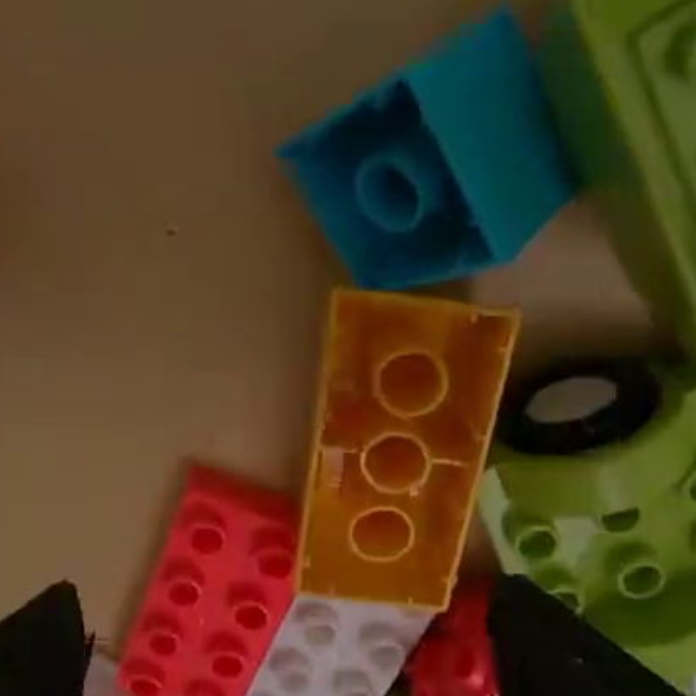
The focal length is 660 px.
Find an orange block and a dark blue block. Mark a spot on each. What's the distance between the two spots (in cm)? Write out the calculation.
Orange block: at (415, 364), depth ≈ 11.7 cm
Dark blue block: at (433, 178), depth ≈ 10.3 cm
Gap in the image plane ≈ 2.9 cm
Depth gap = 11.7 - 10.3 = 1.4 cm
Total distance = √(gap in the image plane² + depth gap²) = √(2.9² + 1.4²) = 3.2 cm
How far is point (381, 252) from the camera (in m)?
0.117
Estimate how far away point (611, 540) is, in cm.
12.4
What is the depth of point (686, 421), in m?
0.112
